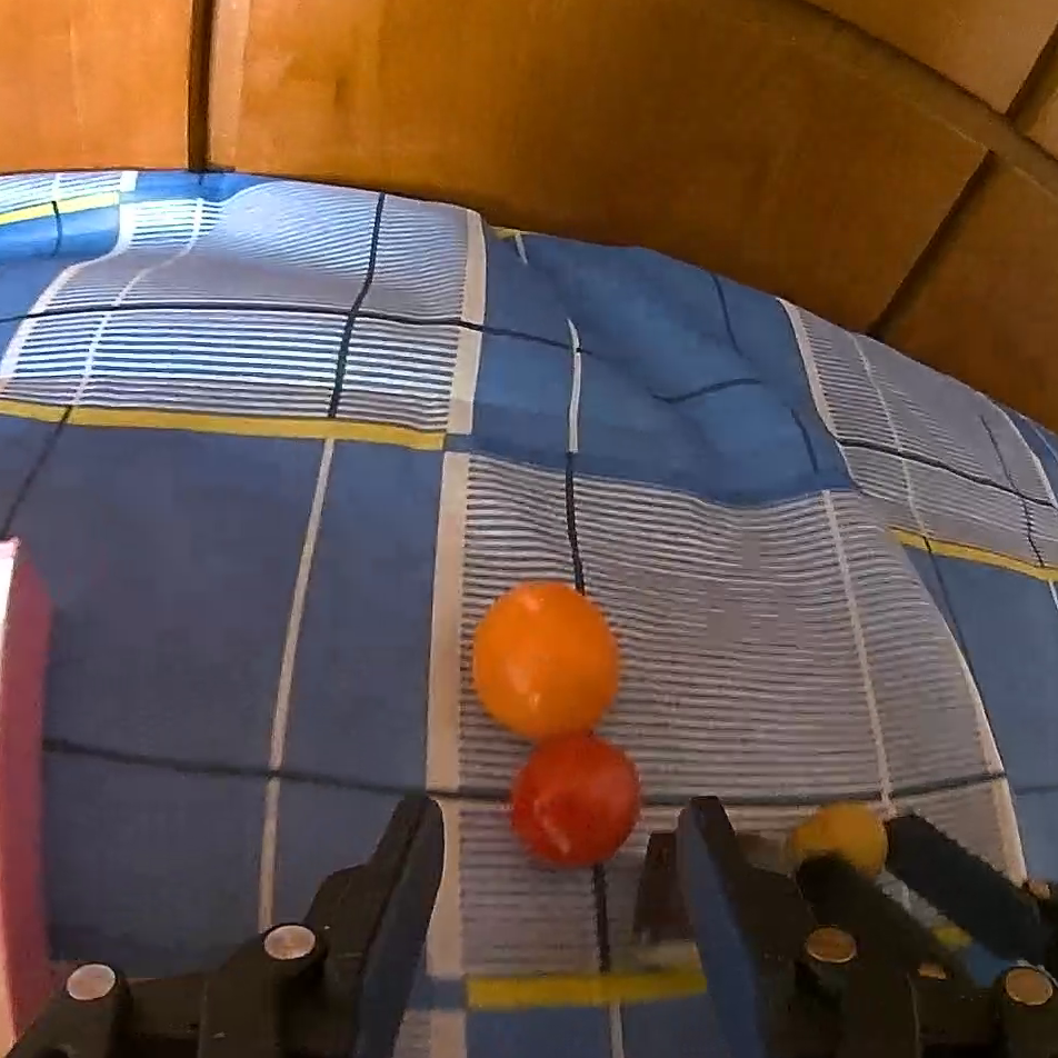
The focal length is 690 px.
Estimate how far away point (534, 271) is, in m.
0.25
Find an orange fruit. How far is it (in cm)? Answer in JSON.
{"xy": [546, 656], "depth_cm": 15.4}
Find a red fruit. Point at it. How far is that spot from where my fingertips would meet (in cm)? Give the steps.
Where the fingertips would meet: pixel (557, 810), depth ≈ 13.1 cm
Red fruit: pixel (574, 797), depth ≈ 14.5 cm
Forward = object depth − fingertip depth = 14.5 − 13.1 = 1.4 cm
Right of the fingertips ≈ 0.4 cm
Down from the fingertips ≈ 0.1 cm
Distance = √(forward² + right² + down²) = √(1.4² + 0.4² + 0.1²) = 1.5 cm
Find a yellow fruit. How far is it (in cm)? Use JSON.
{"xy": [840, 837], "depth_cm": 15.7}
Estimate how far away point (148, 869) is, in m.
0.12
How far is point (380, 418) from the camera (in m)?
0.20
